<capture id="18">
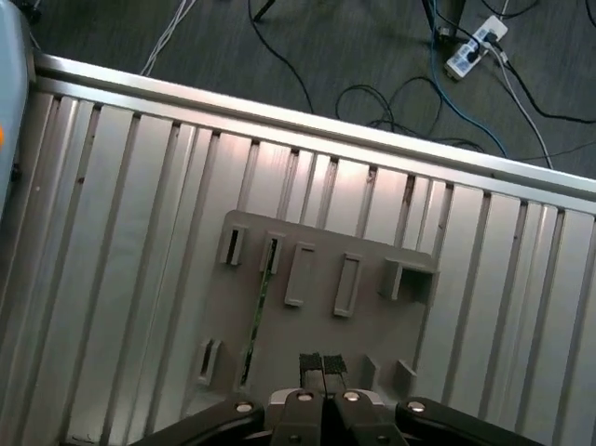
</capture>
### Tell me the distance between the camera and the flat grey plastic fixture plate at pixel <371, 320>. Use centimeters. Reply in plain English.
It's 35.5 cm away.

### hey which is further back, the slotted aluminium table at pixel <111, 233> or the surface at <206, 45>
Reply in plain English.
I think the surface at <206, 45>.

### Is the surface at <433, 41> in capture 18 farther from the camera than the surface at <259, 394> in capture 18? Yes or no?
yes

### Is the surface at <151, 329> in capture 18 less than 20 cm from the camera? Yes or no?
no

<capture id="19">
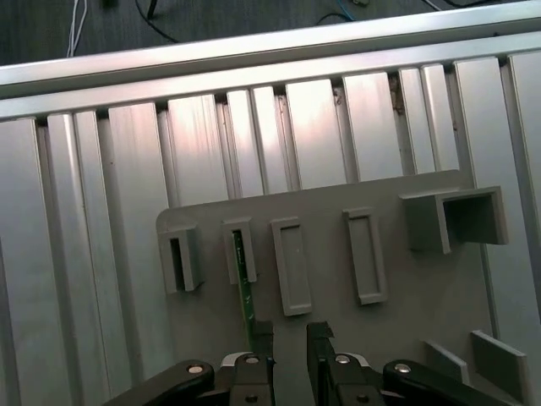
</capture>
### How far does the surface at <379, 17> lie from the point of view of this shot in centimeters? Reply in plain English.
The surface at <379, 17> sits about 108.6 cm away.

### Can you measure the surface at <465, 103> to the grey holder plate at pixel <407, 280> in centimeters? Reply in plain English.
Straight line: 12.9 cm.

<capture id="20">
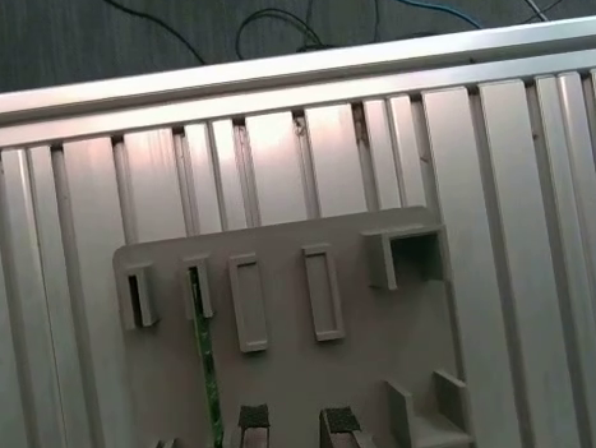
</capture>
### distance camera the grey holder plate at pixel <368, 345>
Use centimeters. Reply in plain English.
I'd say 32.4 cm.

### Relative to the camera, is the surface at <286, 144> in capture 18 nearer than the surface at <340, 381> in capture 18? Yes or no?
no

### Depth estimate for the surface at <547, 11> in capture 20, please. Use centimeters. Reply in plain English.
The surface at <547, 11> in capture 20 sits about 126.9 cm away.

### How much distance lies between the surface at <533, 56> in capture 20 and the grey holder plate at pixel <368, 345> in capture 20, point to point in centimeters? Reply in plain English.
Just about 22.7 cm.

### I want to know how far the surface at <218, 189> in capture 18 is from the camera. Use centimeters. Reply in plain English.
36.1 cm.

